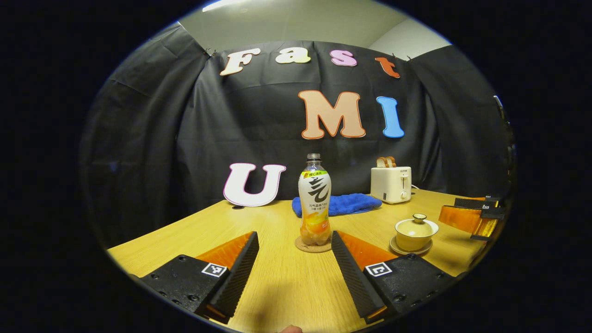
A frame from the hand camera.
**The spot at pixel <328, 180> is how far from the camera (mm)? Roughly is fine.**
250 millimetres

**Which one is closer to the lens, the round cork coaster seen at <314, 247> or the spot at pixel <335, 214>, in this image?**
the round cork coaster seen at <314, 247>

**distance from camera to the spot at pixel <307, 81> (mm)? Roughly is fine.**
743 millimetres

